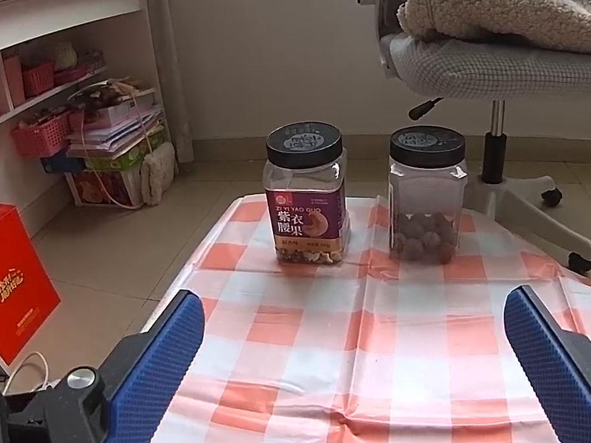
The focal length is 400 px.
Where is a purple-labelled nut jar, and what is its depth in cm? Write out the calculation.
Position in the image: (306, 205)
Opposite edges: (301, 122), (309, 262)
Span in pixels = √((309 − 301)² + (262 − 122)²) = 140 px
Actual span ≈ 18.4 cm
Depth = focal length × actual span / span in pixels = 400 × 18.4 / 140 = 52.6 cm
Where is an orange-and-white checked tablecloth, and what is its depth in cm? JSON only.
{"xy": [363, 381], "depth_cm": 36.2}
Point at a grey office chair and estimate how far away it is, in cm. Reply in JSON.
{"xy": [494, 62], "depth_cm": 52.4}
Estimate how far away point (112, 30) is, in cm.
117.2
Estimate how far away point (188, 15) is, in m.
1.24
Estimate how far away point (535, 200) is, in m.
1.13
